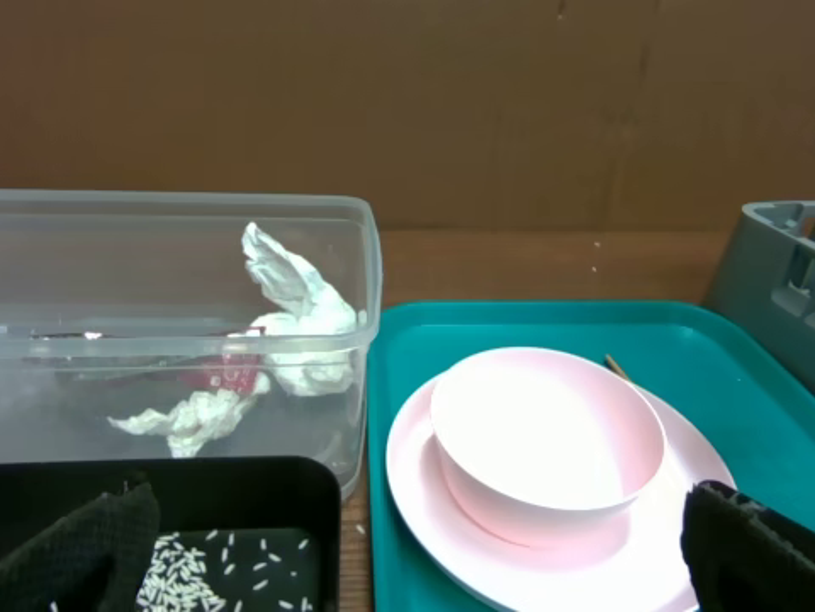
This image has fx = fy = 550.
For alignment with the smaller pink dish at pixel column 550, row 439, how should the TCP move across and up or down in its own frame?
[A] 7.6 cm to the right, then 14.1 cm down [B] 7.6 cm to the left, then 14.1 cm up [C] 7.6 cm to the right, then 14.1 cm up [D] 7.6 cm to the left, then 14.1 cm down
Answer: [A]
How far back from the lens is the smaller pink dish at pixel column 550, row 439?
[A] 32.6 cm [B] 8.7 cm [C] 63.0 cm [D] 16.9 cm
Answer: [A]
